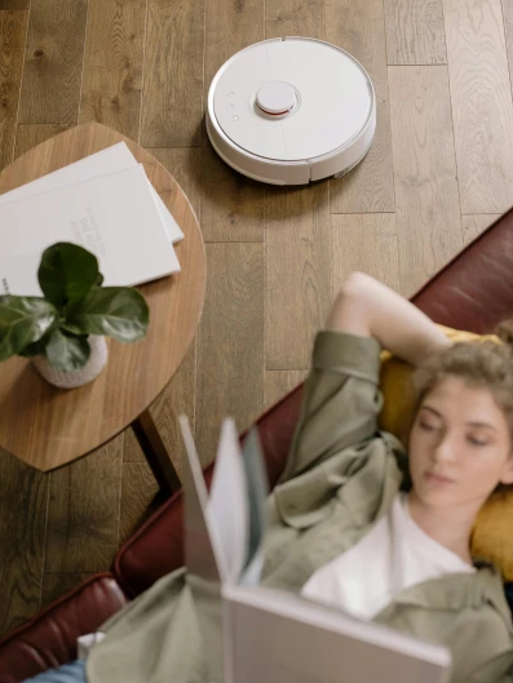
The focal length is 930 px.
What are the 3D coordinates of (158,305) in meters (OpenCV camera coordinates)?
(-0.16, -0.06, 1.57)

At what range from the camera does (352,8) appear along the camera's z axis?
2401 millimetres

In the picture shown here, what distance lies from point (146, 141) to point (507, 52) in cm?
94

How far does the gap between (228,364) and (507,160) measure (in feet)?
2.77

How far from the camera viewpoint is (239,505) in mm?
913

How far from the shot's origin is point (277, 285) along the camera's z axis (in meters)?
2.12

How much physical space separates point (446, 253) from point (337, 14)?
72 cm

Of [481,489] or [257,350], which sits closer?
[481,489]

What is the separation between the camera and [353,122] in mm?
2139

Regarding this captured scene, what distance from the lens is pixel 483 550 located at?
129cm

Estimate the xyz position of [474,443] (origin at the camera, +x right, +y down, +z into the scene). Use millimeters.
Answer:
(294, 137, 1238)

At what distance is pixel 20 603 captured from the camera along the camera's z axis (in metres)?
1.84

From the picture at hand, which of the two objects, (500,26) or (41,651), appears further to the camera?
(500,26)

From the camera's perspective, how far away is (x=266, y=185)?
2208 millimetres

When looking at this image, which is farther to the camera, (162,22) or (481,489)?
(162,22)

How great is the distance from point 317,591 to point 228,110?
1.27 m

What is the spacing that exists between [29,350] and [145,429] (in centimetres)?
37

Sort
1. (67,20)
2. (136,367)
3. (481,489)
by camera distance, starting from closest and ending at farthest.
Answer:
(481,489) → (136,367) → (67,20)

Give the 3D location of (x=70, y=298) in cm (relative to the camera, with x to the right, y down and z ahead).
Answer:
(-27, -6, 134)

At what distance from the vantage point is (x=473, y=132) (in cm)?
226

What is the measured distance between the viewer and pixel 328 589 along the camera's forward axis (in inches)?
50.1

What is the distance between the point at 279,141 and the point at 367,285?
30.2 inches

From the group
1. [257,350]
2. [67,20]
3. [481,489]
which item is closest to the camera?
[481,489]
